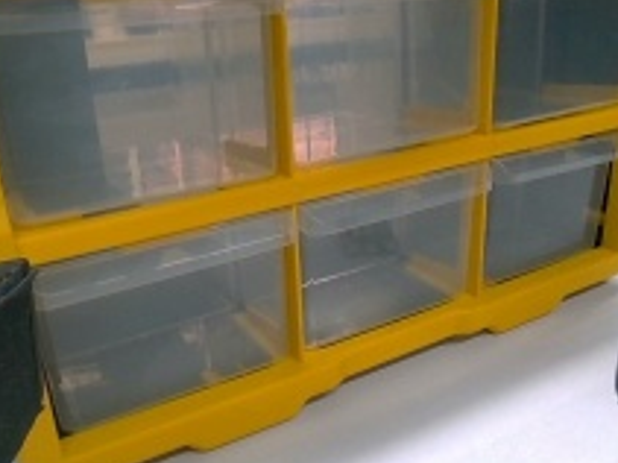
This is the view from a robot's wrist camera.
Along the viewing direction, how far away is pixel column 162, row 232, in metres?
Approx. 0.251 metres.

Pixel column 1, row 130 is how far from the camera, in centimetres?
Approx. 21.4 centimetres.

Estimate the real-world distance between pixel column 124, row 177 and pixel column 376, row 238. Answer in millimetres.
Approx. 140 millimetres.

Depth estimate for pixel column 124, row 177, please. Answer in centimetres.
Approx. 24.5 centimetres.

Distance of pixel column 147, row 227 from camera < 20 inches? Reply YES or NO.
YES.

